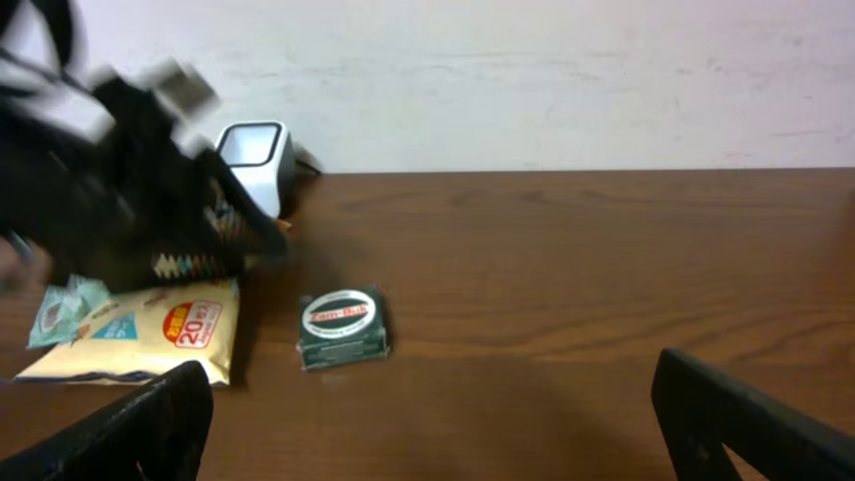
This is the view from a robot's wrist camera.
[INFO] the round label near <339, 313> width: 6 cm
